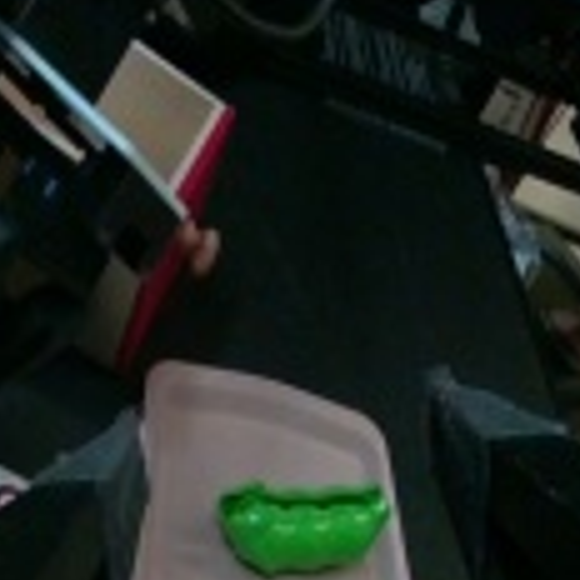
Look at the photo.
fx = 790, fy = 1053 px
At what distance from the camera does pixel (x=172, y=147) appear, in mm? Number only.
535
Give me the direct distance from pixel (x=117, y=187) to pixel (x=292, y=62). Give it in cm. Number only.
52.4
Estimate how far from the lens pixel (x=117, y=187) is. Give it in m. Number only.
0.296
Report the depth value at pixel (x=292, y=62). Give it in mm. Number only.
795
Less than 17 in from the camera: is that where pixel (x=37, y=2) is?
Yep.
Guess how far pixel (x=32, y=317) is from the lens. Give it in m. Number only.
0.331
